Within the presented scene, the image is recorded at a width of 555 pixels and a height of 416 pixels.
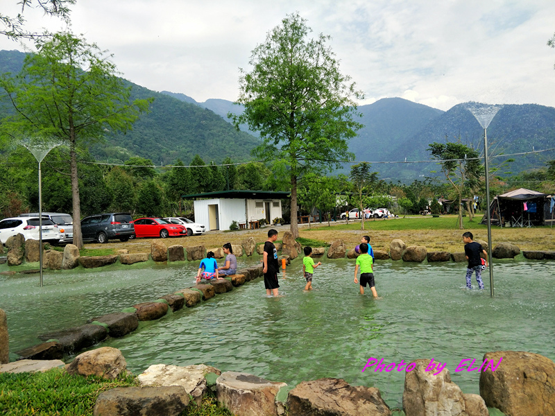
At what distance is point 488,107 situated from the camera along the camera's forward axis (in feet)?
22.6

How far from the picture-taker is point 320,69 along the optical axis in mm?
17562

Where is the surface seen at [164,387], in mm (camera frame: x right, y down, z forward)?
(-963, 1529, 3191)

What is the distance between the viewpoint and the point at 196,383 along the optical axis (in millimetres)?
3445

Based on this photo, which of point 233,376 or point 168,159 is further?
point 168,159

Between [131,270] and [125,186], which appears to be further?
[125,186]

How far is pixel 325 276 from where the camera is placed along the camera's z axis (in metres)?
10.4

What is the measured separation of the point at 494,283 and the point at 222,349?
6.80m

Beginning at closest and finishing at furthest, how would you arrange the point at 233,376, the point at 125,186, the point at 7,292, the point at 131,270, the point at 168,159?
the point at 233,376 → the point at 7,292 → the point at 131,270 → the point at 125,186 → the point at 168,159

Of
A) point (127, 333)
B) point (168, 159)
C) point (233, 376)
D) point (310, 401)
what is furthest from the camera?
point (168, 159)

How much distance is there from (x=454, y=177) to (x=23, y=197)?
1434 inches

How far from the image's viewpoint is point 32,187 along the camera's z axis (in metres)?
28.2

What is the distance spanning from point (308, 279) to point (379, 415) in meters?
5.66

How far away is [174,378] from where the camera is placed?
3551mm

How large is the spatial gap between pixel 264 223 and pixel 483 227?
19.7 metres

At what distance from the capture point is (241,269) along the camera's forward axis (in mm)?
10703

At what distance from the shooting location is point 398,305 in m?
6.96

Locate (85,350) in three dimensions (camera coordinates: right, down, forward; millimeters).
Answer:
(-2658, 1976, 5207)

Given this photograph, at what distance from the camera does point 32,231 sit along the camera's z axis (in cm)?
1811

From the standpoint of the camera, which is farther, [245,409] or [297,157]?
[297,157]

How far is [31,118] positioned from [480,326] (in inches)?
760

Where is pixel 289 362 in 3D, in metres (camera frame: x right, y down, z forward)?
(0.14, 1.82, 4.41)

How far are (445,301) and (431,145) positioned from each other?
25.8 m
